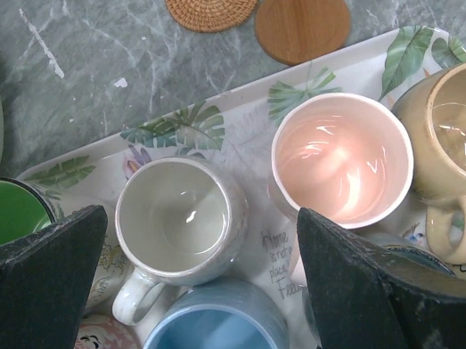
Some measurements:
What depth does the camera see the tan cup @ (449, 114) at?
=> ~27.5 cm
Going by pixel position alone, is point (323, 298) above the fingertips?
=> No
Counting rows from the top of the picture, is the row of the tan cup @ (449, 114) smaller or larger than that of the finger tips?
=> Smaller
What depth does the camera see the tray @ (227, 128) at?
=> ~32.4 cm
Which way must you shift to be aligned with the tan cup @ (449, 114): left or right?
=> Right
